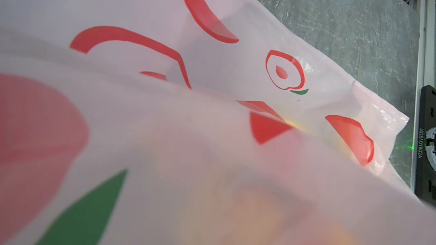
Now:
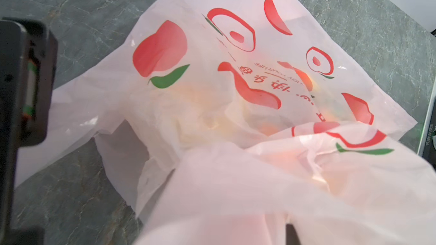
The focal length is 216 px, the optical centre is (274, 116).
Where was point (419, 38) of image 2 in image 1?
[397, 14]
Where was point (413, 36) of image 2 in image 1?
[392, 13]
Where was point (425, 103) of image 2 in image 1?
[412, 103]
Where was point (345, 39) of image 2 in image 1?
[318, 37]
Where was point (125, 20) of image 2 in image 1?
out of view
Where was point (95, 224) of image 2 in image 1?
out of view
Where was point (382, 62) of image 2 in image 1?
[364, 59]
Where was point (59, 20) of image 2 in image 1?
out of view
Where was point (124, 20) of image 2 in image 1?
out of view
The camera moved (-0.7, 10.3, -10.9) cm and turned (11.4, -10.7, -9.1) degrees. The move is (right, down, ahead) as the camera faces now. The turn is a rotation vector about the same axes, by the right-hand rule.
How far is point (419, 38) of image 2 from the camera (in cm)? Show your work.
Same point in image 1: (397, 14)
Lens distortion: small, but non-square pixels can throw off triangulation
Estimated depth: about 46.1 cm
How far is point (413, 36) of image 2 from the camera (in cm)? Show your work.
Same point in image 1: (392, 13)
Lens distortion: small, but non-square pixels can throw off triangulation
Estimated depth: about 45.8 cm
